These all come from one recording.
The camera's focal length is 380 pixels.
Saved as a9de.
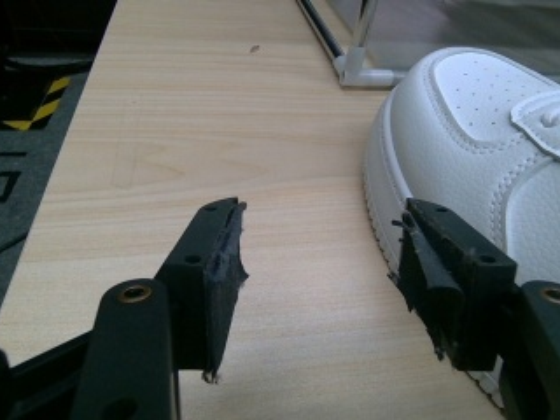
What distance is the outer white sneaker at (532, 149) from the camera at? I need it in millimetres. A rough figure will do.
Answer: The range from the camera to the outer white sneaker at (532, 149) is 115 mm.
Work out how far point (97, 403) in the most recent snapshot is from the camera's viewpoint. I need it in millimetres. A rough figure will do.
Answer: Along the camera's viewing axis, point (97, 403) in the most recent snapshot is 47 mm out.
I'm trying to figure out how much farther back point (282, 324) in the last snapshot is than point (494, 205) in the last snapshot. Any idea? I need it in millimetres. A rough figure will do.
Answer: How much farther point (282, 324) in the last snapshot is than point (494, 205) in the last snapshot from the camera: 21 mm.
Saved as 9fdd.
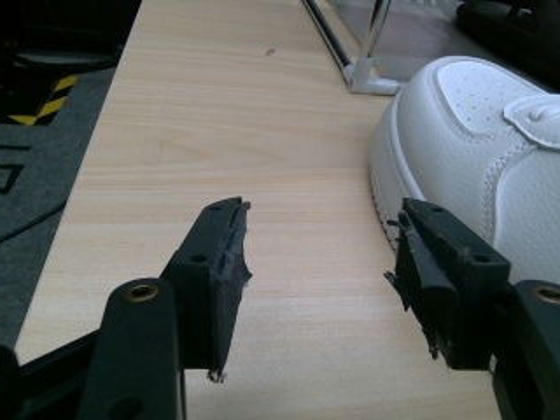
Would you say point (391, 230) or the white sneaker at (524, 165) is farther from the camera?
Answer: Of the pair point (391, 230) and the white sneaker at (524, 165), the one farther out is point (391, 230).
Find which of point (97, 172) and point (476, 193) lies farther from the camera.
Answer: Of point (97, 172) and point (476, 193), the one farther from the camera is point (97, 172).
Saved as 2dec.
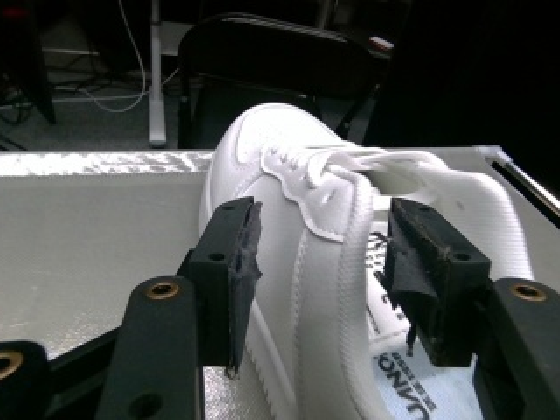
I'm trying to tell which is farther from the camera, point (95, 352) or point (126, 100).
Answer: Of point (95, 352) and point (126, 100), the one sitting further away is point (126, 100).
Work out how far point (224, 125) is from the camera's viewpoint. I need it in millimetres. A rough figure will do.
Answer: In camera coordinates, point (224, 125) has a depth of 1049 mm.
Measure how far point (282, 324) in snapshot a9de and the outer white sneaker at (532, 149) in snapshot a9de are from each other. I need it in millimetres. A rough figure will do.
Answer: The straight-line distance between point (282, 324) in snapshot a9de and the outer white sneaker at (532, 149) in snapshot a9de is 100 mm.
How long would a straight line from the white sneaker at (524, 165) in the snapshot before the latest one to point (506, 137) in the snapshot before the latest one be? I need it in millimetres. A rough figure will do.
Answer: The distance from the white sneaker at (524, 165) in the snapshot before the latest one to point (506, 137) in the snapshot before the latest one is 15 mm.
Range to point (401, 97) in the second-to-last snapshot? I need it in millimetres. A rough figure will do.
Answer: Point (401, 97) in the second-to-last snapshot has a depth from the camera of 199 mm.
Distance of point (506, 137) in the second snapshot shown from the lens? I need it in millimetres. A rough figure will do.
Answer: From the look of it, point (506, 137) in the second snapshot shown is 139 mm from the camera.
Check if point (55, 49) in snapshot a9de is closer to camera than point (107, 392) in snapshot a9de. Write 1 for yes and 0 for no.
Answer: 0
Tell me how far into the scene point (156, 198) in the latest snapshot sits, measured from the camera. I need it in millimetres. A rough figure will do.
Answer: From where the picture was taken, point (156, 198) in the latest snapshot is about 246 mm away.
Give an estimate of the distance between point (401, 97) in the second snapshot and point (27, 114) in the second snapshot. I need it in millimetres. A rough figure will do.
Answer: The direct distance between point (401, 97) in the second snapshot and point (27, 114) in the second snapshot works out to 1335 mm.
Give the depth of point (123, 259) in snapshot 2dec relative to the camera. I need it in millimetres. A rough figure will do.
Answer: The camera sees point (123, 259) in snapshot 2dec at a depth of 207 mm.
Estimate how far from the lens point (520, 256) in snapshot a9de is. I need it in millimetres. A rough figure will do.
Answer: The depth of point (520, 256) in snapshot a9de is 107 mm.
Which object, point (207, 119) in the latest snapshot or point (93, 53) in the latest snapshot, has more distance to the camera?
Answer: Of point (207, 119) in the latest snapshot and point (93, 53) in the latest snapshot, the more remote from the camera is point (93, 53) in the latest snapshot.
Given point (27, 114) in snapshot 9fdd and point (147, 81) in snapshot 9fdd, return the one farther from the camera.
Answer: Of point (27, 114) in snapshot 9fdd and point (147, 81) in snapshot 9fdd, the camera is farther from point (27, 114) in snapshot 9fdd.
